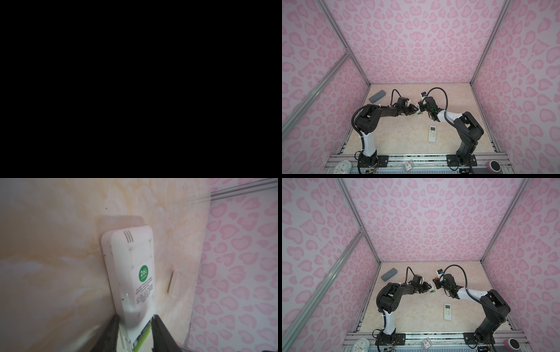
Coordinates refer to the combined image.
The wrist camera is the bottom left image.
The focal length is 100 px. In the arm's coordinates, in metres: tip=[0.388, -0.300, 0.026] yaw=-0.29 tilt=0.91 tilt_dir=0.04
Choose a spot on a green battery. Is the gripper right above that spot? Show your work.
Green battery: at (142, 339)
Going straight down, the gripper lands at: (134, 321)
Offset right in the picture ≈ 0.016 m
Offset up in the picture ≈ -0.034 m
Picture right, in the arm's axes = (cos(yaw), sin(yaw)) = (cos(-0.29), sin(-0.29)) = (0.958, -0.286)
Picture up, in the arm's axes = (-sin(yaw), cos(yaw)) = (0.286, 0.958)
Move = offset right * picture right + offset up * picture up = 0.016 * (0.958, -0.286) + (-0.034) * (0.286, 0.958) = (0.006, -0.037) m
Target = tip + move = (0.388, -0.300) + (0.006, -0.037) = (0.394, -0.337) m
Distance to move = sqrt(0.006^2 + (-0.037)^2) = 0.037 m
Lined up (within 0.02 m)? 0.037 >= 0.02, so no
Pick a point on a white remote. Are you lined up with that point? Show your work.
White remote: at (132, 274)
Going straight down, the gripper lands at: (134, 321)
Offset right in the picture ≈ -0.008 m
Offset up in the picture ≈ 0.047 m
Picture right, in the arm's axes = (cos(yaw), sin(yaw)) = (cos(-0.29), sin(-0.29)) = (0.958, -0.286)
Picture up, in the arm's axes = (-sin(yaw), cos(yaw)) = (0.286, 0.958)
Move = offset right * picture right + offset up * picture up = -0.008 * (0.958, -0.286) + 0.047 * (0.286, 0.958) = (0.006, 0.047) m
Target = tip + move = (0.388, -0.300) + (0.006, 0.047) = (0.394, -0.253) m
Distance to move = sqrt(0.006^2 + 0.047^2) = 0.047 m
Lined up (within 0.02 m)? 0.047 >= 0.02, so no
